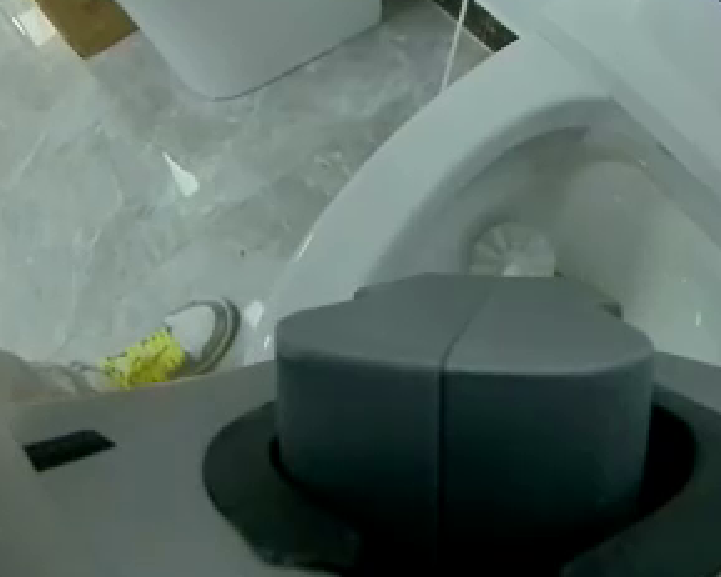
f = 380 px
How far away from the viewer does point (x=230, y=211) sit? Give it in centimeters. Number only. 70.3
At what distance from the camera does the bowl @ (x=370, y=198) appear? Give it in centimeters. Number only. 23.7
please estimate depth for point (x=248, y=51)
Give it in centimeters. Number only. 63.8
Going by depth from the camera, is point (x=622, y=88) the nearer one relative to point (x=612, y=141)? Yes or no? yes
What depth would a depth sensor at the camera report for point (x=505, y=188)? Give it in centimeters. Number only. 33.5
